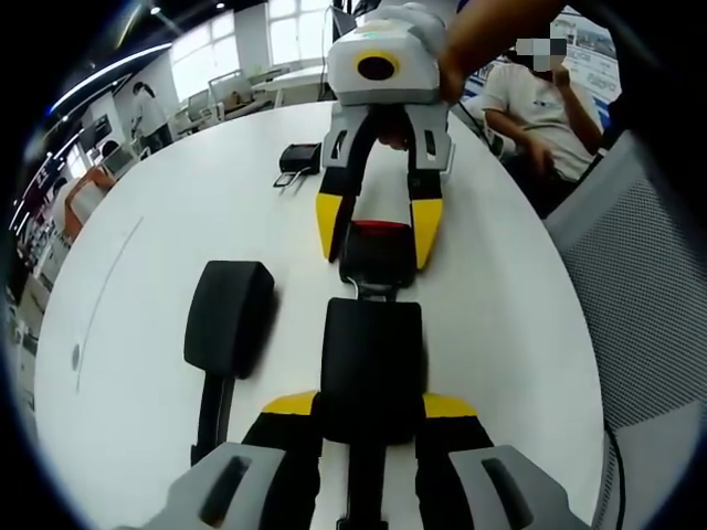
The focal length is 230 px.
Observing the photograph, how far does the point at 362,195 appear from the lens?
0.218 meters

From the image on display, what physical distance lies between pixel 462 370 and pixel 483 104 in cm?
114.1

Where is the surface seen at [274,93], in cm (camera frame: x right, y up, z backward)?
(-96.1, 207.9, -176.1)

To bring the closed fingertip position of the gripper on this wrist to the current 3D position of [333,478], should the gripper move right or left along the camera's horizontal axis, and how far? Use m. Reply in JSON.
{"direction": "left", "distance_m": 0.019}

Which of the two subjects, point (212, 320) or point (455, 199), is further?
point (455, 199)

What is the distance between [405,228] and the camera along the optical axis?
0.158 metres

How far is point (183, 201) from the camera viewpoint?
0.760ft

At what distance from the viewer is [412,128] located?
5.76 inches

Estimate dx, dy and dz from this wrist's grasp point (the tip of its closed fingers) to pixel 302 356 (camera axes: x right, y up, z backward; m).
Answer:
(-0.040, 0.017, -0.016)

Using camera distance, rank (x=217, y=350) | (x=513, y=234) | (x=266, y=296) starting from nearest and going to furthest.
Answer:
(x=217, y=350)
(x=266, y=296)
(x=513, y=234)

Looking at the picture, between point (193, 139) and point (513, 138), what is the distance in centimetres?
107.6

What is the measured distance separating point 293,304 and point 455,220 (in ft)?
0.521

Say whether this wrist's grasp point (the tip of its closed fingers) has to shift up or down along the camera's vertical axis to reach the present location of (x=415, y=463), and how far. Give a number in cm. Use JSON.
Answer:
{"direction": "down", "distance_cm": 3.6}

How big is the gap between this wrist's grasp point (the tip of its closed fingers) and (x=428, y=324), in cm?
5.8

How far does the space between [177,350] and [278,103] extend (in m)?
2.058

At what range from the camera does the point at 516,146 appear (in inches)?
25.39

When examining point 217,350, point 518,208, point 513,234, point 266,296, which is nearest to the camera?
point 217,350

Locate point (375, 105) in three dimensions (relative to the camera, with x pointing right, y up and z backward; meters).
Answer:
(0.009, 0.143, -0.146)

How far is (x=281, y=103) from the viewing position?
1.452 meters

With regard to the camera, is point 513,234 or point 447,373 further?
point 513,234

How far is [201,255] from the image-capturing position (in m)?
0.176

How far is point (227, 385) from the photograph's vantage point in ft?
0.385

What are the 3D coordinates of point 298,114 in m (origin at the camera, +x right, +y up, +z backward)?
(-0.148, 0.392, -0.417)

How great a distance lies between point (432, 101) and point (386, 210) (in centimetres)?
10.7

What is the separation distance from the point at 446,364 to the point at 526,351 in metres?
0.063

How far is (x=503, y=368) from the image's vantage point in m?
0.125
